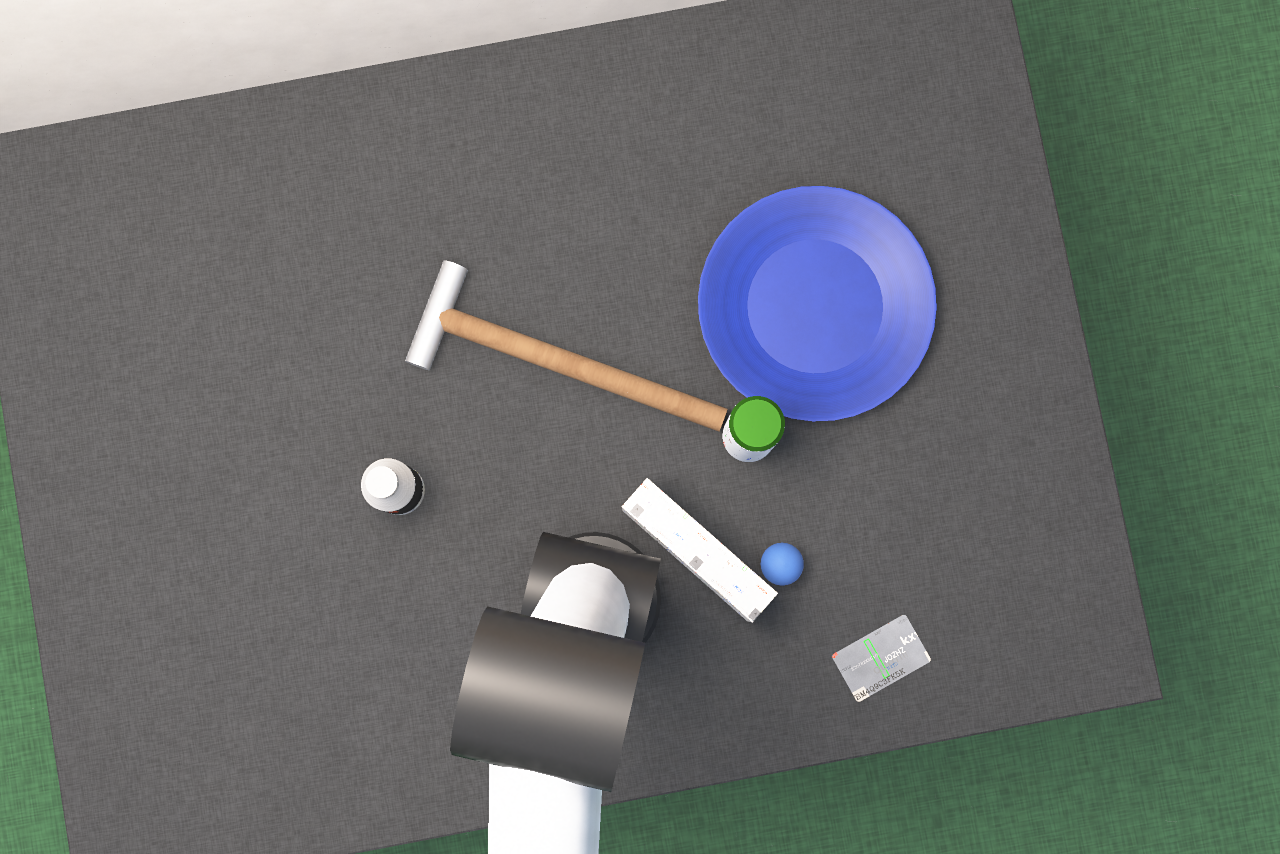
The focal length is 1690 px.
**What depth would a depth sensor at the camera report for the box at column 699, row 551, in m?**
1.63 m

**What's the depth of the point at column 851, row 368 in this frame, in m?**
1.72 m

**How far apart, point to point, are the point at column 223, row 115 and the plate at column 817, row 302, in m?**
0.65 m

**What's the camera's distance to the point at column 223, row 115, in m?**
1.76 m

